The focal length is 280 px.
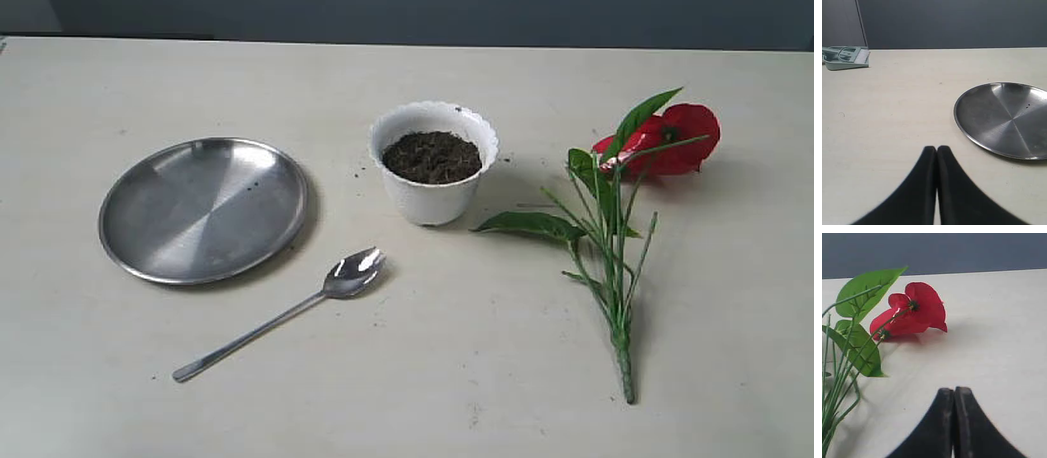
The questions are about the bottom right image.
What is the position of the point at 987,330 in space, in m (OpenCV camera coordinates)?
(0.088, -0.024, 0.459)

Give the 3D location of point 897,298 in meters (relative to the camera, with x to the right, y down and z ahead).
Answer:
(-0.055, -0.069, 0.422)

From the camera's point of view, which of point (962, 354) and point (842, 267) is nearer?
point (962, 354)

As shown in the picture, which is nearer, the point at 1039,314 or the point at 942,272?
the point at 1039,314

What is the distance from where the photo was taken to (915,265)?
100.3 cm

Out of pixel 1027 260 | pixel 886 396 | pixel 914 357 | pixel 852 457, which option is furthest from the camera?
pixel 1027 260

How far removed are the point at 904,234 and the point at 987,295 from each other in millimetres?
505

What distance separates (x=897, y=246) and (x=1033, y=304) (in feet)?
1.985

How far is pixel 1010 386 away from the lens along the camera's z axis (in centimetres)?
35.6

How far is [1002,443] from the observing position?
7.6 centimetres

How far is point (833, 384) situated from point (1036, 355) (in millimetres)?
275

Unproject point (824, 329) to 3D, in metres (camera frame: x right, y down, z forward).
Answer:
(-0.162, -0.024, 0.433)

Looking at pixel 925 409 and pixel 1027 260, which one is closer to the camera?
pixel 925 409

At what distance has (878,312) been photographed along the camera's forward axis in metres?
0.535

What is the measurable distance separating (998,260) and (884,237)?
15.89 inches

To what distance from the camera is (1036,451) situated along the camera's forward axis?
0.280m

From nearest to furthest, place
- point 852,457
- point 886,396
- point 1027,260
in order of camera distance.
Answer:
point 852,457 < point 886,396 < point 1027,260

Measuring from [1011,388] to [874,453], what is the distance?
6.90 inches

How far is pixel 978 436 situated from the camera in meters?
0.080

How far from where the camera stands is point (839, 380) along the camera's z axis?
349mm

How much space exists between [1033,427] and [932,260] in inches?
31.77

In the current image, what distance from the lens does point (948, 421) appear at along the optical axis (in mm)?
89

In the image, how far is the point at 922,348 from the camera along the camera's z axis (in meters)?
0.435
